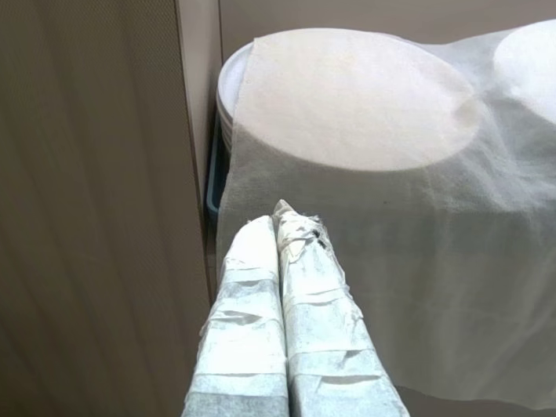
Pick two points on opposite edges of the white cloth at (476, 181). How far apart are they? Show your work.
Physical size ≈ 37.3 cm
Edge pixels: (476, 38), (476, 398)
Apparent size = 398 − 38 = 360 px
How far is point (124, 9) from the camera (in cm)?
27.7
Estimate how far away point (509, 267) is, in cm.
41.4
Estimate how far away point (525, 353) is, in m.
0.480
